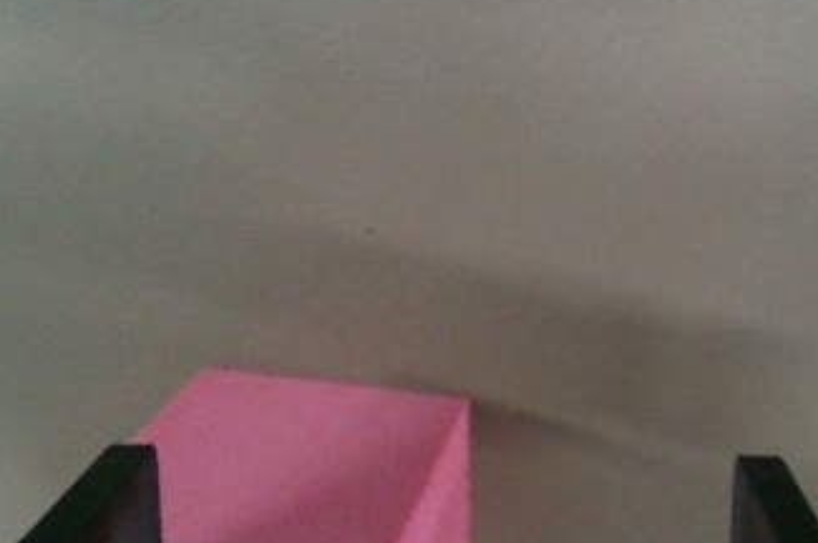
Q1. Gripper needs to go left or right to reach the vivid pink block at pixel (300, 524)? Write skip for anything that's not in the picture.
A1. left

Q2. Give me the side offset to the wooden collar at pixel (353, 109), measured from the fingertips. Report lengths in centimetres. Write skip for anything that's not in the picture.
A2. skip

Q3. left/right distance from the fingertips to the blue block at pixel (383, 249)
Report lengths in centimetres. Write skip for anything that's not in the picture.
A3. skip

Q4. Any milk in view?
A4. Nope

